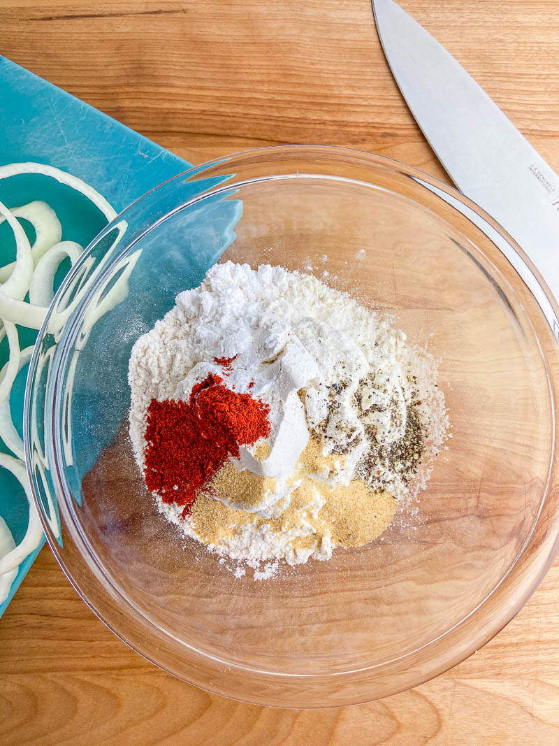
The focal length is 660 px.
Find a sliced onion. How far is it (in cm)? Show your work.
Pixel: (50, 270)
Endpoints: (31, 303), (70, 241)
Apparent size = √((70 - 31)² + (303 - 241)²) = 73 px
Physical size ≈ 3.9 cm
Depth = focal length × physical size / apparent size = 660 × 3.9 / 73 = 35.3 cm
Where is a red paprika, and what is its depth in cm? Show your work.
Pixel: (199, 437)
Endpoints: (147, 483), (248, 393)
Apparent size = √((248 - 147)² + (483 - 393)²) = 135 px
Physical size ≈ 6.0 cm
Depth = focal length × physical size / apparent size = 660 × 6.0 / 135 = 29.3 cm
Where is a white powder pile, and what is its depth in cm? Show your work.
Pixel: (303, 398)
Endpoints: (180, 293), (402, 497)
Apparent size = √((402 - 180)² + (497 - 293)²) = 301 px
Physical size ≈ 14.1 cm
Depth = focal length × physical size / apparent size = 660 × 14.1 / 301 = 30.9 cm
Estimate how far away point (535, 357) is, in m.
0.33
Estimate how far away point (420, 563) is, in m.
0.33
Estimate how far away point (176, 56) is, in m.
0.36
